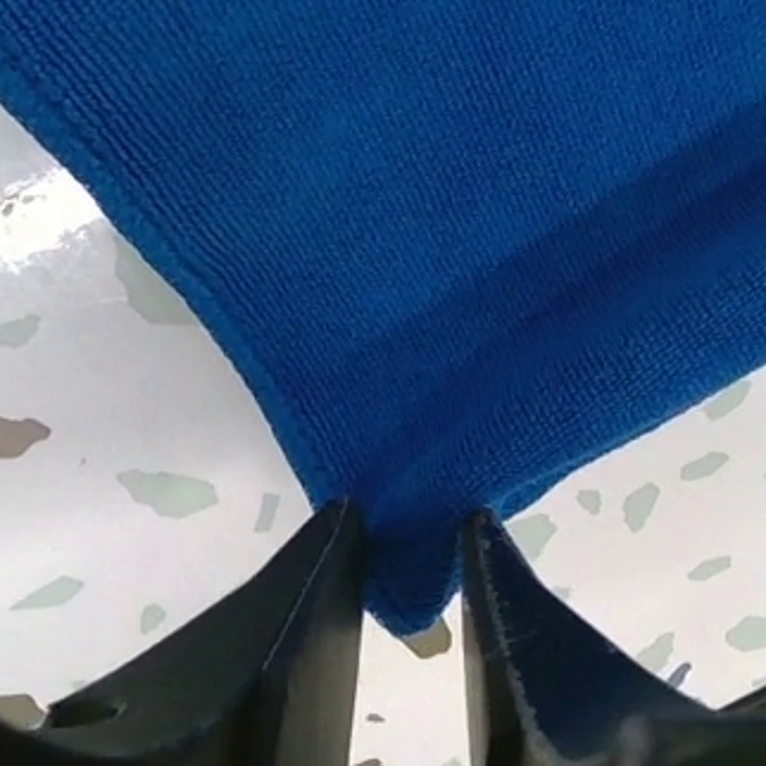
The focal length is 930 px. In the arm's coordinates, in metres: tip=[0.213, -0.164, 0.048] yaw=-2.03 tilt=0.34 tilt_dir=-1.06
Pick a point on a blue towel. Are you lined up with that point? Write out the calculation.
Blue towel: pixel (510, 108)
Going straight down, the gripper lands at: (407, 511)
Gap right in the image ≈ 0.021 m
Gap up in the image ≈ 0.057 m
Image right, in the arm's axes = (cos(yaw), sin(yaw)) = (cos(-2.03), sin(-2.03)) = (-0.443, -0.896)
Image up, in the arm's axes = (-sin(yaw), cos(yaw)) = (0.896, -0.443)
Move = gap right × image right + gap up × image up = 0.021 × (-0.443, -0.896) + 0.057 × (0.896, -0.443) = (0.042, -0.044) m
Goal = tip + move = (0.213, -0.164) + (0.042, -0.044) = (0.255, -0.208) m
Length of the move = √(0.042² + (-0.044)²) = 0.061 m
Lined up (within 0.02 m)? 0.061 ≥ 0.02, so no
